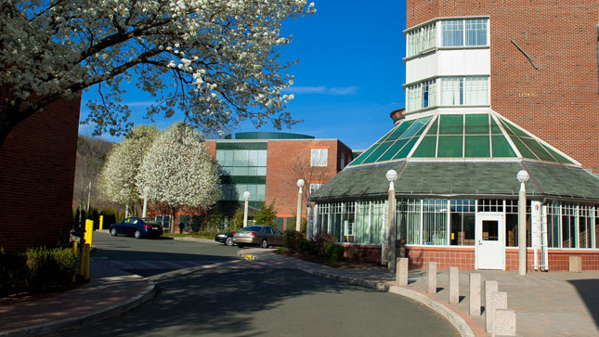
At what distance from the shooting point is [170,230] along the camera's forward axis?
5788cm

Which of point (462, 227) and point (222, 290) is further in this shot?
point (462, 227)

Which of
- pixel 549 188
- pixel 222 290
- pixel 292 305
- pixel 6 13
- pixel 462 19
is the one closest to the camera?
pixel 6 13

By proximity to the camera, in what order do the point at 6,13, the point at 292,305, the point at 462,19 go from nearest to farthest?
the point at 6,13, the point at 292,305, the point at 462,19

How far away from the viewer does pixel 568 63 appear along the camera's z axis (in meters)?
28.8

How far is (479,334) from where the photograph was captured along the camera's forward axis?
982cm

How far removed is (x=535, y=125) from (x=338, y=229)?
10.7 m

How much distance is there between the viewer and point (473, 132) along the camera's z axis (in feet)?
92.8

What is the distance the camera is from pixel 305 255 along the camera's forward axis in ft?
93.3

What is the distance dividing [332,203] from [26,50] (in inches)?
775

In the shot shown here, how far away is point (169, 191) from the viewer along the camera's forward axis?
5488 cm

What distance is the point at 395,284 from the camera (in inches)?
688

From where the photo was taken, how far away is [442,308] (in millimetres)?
12995

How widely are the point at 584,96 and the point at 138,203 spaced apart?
148ft

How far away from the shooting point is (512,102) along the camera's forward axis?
96.6ft

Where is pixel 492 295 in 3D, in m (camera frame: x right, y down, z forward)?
(2.86, 1.88, 9.07)

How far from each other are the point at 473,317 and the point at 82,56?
883 cm

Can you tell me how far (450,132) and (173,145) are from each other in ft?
106

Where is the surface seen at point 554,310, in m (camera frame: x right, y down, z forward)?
(5.48, 3.05, 13.05)

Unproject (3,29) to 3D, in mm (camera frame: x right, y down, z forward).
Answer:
(-5061, -2398, 11057)

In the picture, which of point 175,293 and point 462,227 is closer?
point 175,293

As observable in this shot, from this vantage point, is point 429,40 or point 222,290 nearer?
point 222,290

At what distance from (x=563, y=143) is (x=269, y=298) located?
19927mm
